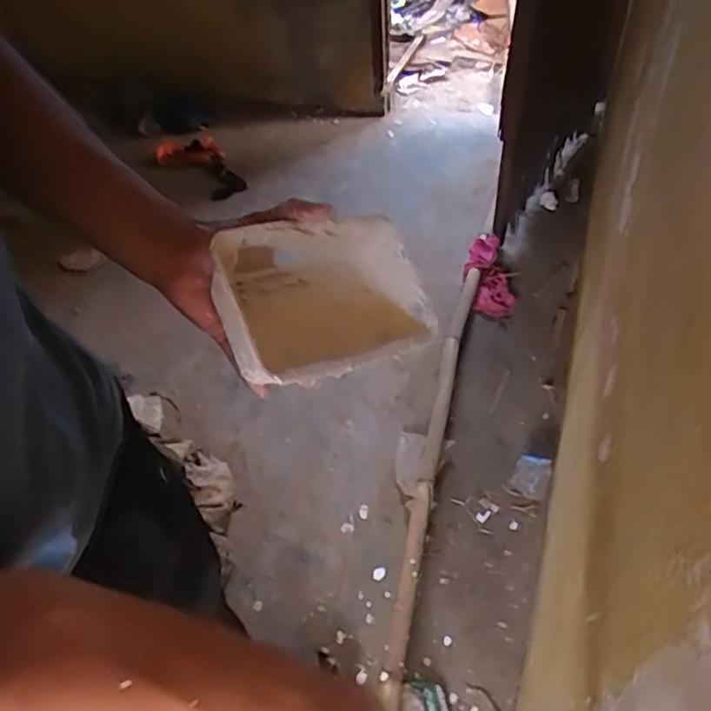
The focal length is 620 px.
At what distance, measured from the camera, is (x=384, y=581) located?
125.4 cm

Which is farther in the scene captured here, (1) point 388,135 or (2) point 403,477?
(1) point 388,135

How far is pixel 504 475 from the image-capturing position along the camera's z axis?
57.37 inches

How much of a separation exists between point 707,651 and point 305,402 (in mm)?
1327

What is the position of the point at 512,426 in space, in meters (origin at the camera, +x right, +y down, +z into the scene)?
(0.376, 0.170, 1.489)

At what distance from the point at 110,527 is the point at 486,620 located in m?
0.834

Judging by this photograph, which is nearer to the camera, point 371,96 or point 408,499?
point 408,499

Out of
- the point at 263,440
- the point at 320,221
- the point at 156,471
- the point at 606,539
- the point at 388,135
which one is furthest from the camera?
the point at 388,135

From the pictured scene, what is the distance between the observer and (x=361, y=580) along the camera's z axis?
127.4 centimetres

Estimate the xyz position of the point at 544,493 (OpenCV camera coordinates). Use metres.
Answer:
(0.407, 0.297, 1.337)

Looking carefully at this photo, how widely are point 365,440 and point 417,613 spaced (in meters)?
0.412

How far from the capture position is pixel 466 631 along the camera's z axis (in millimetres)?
1212

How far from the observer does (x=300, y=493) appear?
1.416m

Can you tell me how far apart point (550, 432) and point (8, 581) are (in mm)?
1293

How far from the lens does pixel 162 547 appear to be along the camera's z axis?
69.8 centimetres

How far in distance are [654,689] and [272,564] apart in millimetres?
1082

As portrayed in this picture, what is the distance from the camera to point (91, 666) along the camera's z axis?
0.368 meters

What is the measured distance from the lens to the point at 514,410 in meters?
1.521

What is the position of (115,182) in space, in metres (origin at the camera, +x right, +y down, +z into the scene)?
(-0.180, -0.129, 0.465)

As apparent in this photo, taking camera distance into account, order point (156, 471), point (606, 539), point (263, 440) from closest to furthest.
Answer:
point (606, 539)
point (156, 471)
point (263, 440)

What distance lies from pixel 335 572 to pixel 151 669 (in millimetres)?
956

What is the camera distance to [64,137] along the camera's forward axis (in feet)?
1.481

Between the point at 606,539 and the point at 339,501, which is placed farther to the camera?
the point at 339,501
